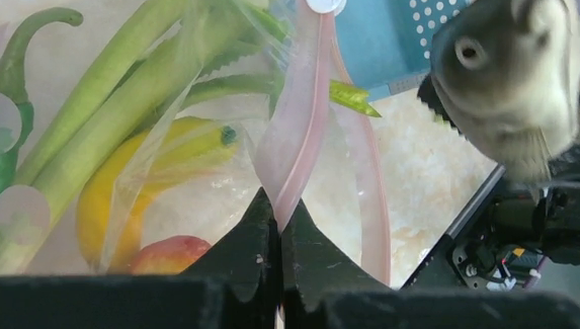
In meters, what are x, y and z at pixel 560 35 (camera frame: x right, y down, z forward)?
(0.078, -0.037, 0.126)

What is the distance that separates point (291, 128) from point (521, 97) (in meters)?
0.075

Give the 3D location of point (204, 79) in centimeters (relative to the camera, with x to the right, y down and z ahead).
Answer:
(-3.8, -3.8, 19.1)

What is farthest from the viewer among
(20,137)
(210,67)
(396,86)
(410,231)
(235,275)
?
(410,231)

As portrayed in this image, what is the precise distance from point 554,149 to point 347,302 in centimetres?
16.6

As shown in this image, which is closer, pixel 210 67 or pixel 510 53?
pixel 510 53

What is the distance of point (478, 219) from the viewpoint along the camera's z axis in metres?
0.540

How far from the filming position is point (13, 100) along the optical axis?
1.003 feet

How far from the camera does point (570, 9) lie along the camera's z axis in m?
0.124

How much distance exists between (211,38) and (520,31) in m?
0.117

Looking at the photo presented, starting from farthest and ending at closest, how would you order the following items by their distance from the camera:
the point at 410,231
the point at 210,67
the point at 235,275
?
the point at 410,231
the point at 210,67
the point at 235,275

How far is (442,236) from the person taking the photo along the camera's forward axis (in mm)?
521

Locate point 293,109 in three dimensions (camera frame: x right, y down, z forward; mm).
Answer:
(1, -17, 132)

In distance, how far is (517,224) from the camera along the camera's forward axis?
515mm

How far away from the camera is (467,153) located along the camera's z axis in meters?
0.554

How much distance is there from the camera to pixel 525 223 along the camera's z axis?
0.507 m

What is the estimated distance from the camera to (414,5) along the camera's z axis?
48.6cm

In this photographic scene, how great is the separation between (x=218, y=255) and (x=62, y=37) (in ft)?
0.998

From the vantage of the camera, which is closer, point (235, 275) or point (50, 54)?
point (235, 275)

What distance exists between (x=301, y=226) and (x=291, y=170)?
0.063 feet

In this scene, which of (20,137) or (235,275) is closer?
(235,275)

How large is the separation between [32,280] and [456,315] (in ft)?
0.107

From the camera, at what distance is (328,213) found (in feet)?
1.438
